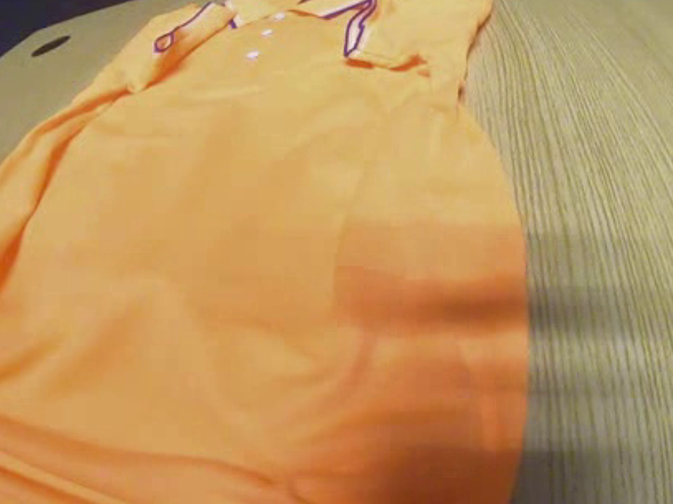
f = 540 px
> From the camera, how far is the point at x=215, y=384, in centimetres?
16.4 cm
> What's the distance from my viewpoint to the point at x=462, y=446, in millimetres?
138 mm
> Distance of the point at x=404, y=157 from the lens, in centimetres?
23.6 cm
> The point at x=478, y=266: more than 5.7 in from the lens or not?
yep
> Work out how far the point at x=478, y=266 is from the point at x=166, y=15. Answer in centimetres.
42.8 cm
